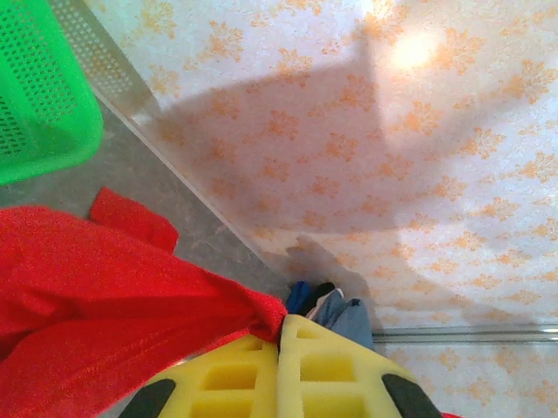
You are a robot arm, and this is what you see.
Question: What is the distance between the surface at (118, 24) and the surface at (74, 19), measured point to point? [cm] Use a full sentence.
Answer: The real-world distance between the surface at (118, 24) and the surface at (74, 19) is approximately 6.5 cm.

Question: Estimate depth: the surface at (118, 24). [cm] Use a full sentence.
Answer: The distance from the camera to the surface at (118, 24) is 46.2 cm.

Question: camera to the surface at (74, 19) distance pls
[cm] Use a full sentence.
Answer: The scene depth at the surface at (74, 19) is 46.9 cm.

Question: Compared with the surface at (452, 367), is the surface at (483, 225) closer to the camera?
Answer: yes

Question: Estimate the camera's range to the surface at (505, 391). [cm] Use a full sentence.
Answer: The surface at (505, 391) is at a depth of 74.0 cm.

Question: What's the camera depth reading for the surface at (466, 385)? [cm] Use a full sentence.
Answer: Relative to the camera, the surface at (466, 385) sits at a depth of 78.8 cm.

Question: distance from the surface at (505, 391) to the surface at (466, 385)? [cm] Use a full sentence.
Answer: A straight line from the surface at (505, 391) to the surface at (466, 385) would be 7.6 cm long.

